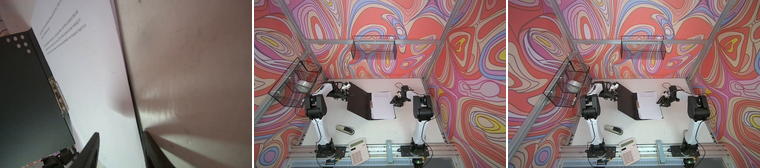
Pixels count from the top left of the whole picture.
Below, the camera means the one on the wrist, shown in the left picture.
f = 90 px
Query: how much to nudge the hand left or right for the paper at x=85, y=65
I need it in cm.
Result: Best guess: 4.1 cm left.
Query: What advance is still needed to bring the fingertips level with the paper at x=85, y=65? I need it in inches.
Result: 1.9 in or so.
